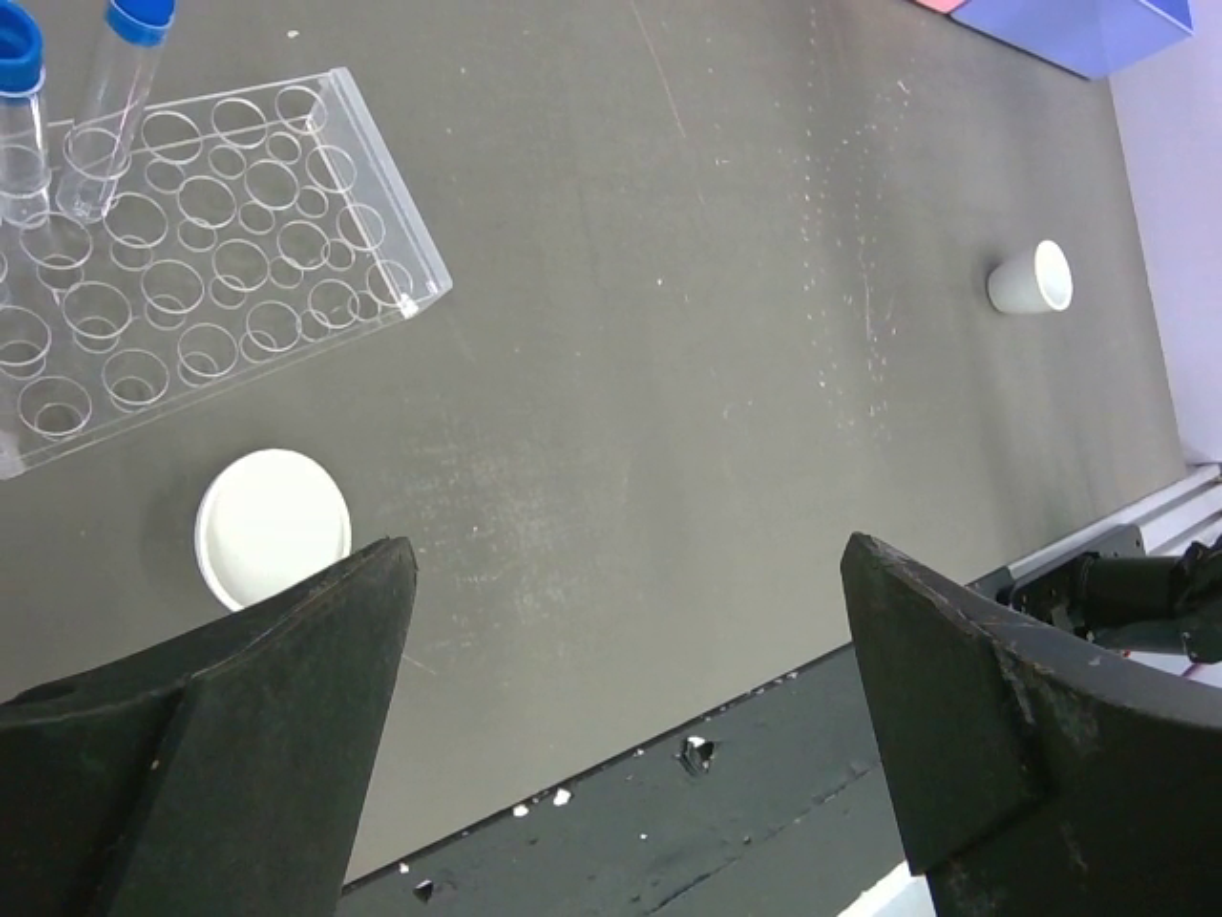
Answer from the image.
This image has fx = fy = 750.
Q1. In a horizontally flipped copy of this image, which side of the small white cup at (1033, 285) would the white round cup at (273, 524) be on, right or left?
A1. right

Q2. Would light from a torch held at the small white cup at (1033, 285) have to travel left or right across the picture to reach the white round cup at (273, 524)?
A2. left

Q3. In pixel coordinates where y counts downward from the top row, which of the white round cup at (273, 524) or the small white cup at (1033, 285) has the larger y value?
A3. the white round cup

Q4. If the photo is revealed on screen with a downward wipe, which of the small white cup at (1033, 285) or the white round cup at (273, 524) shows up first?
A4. the small white cup

